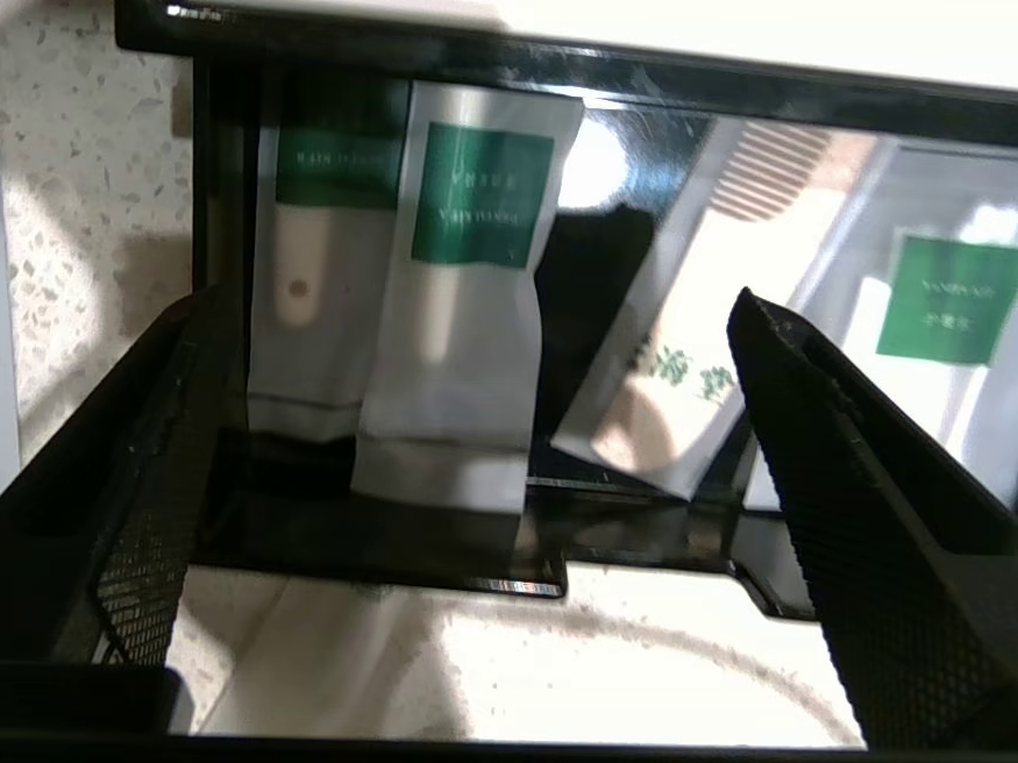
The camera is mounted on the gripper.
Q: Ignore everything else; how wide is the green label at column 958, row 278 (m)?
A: 0.028
